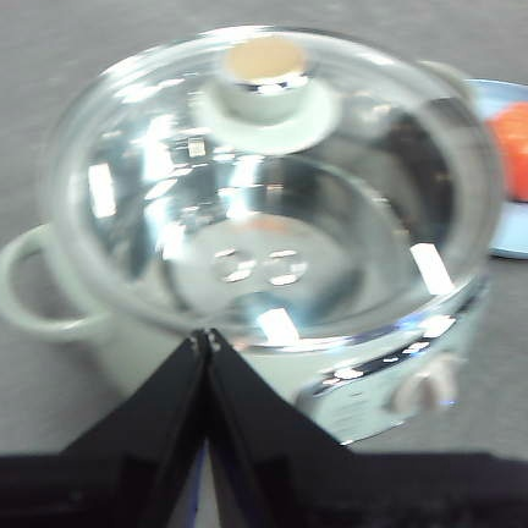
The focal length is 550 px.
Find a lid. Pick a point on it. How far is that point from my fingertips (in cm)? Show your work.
Where the fingertips would meet: at (204, 347), depth ≈ 13.3 cm
Lid: at (278, 186), depth ≈ 39.9 cm
Ahead = object depth − fingertip depth = 39.9 − 13.3 = 26.6 cm
Right of the fingertips ≈ 5.3 cm
Down from the fingertips ≈ -6.2 cm
Straight-line distance = √(ahead² + right² + down²) = √(26.6² + 5.3² + (-6.2)²) = 27.8 cm
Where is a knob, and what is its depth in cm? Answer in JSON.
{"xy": [430, 388], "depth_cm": 26.7}
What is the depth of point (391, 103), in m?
0.340
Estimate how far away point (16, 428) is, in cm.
35.8
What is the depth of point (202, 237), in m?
0.414
